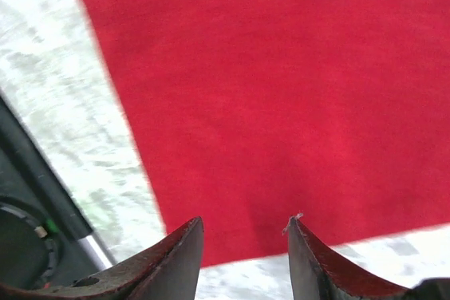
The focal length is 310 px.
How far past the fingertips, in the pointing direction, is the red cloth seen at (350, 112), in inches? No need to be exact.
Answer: 3 inches
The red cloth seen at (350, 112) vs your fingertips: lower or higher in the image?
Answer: Higher
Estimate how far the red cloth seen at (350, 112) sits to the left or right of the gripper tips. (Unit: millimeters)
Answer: Right 61 millimeters
